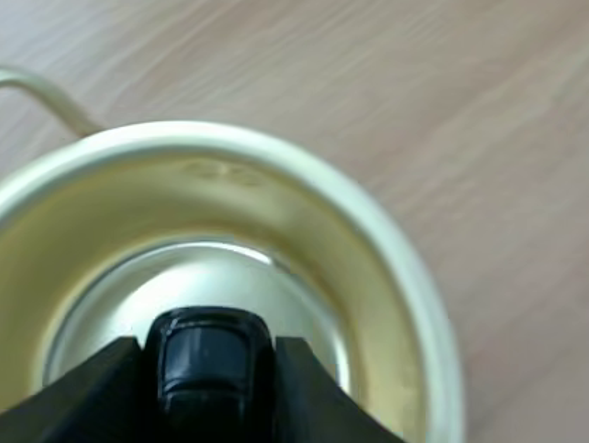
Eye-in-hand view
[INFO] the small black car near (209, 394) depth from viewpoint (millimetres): 104
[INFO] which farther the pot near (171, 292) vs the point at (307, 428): pot near (171, 292)
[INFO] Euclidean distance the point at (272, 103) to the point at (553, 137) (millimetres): 132
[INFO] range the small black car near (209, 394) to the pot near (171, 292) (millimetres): 110
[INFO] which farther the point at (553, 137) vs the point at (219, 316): point at (553, 137)
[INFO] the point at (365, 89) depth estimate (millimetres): 260
